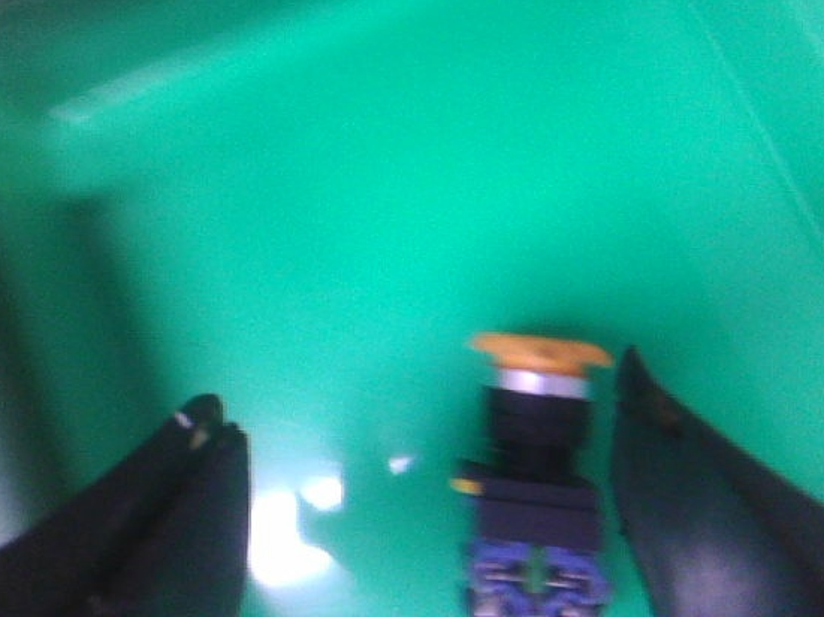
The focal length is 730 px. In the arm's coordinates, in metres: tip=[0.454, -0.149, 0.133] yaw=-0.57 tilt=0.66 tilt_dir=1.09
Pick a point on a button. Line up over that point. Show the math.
Button: pixel (536, 460)
Where the gripper would land: (452, 456)
Error right in the picture: about 0.023 m
Error up in the picture: about -0.002 m
Picture right, in the arm's axes = (cos(yaw), sin(yaw)) = (cos(-0.57), sin(-0.57)) = (0.842, -0.540)
Picture up, in the arm's axes = (-sin(yaw), cos(yaw)) = (0.540, 0.842)
Move = error right * picture right + error up * picture up = 0.023 * (0.842, -0.540) + (-0.002) * (0.540, 0.842) = (0.018, -0.014) m
Target = tip + move = (0.454, -0.149) + (0.018, -0.014) = (0.472, -0.163) m
Length of the move = sqrt(0.018^2 + (-0.014)^2) = 0.023 m
Lined up to begin with (within 0.02 m)? 0.023 >= 0.02, so no
